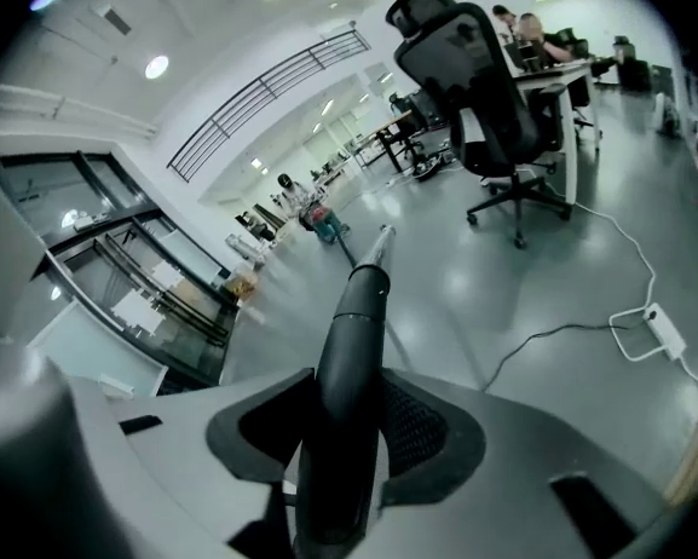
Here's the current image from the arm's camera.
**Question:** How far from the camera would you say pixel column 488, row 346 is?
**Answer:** About 0.64 metres.

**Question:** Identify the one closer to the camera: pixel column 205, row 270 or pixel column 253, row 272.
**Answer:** Pixel column 205, row 270.

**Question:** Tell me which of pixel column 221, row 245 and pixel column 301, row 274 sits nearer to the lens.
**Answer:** Pixel column 301, row 274.

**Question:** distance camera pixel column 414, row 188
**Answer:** About 2.05 metres.

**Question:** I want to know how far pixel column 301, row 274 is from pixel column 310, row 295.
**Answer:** About 0.64 metres.

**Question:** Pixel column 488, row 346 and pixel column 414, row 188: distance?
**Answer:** About 2.01 metres.

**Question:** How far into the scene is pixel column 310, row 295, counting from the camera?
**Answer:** About 1.91 metres.

